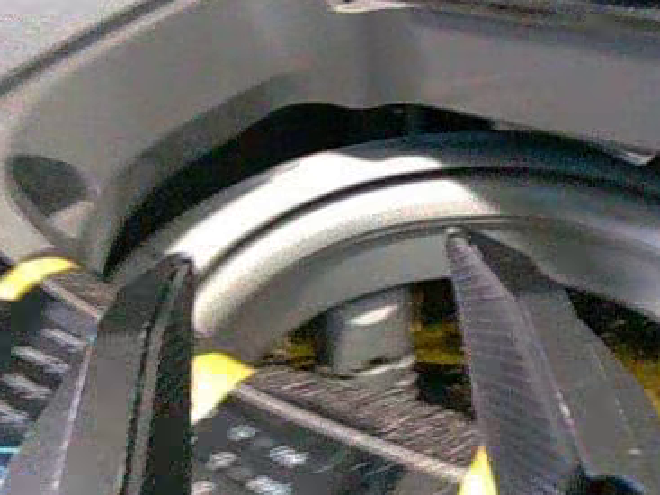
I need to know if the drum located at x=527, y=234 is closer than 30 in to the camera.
yes
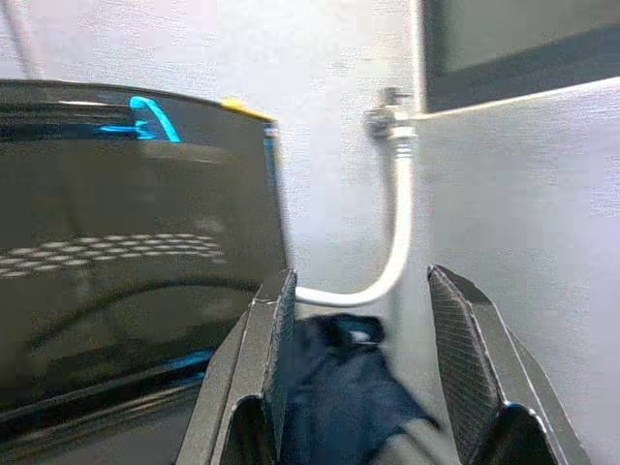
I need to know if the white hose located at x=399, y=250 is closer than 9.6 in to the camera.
no
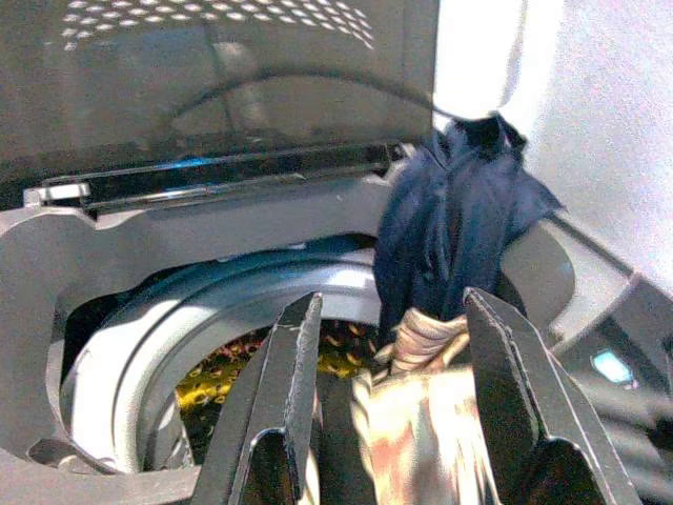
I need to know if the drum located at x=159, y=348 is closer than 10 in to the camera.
no
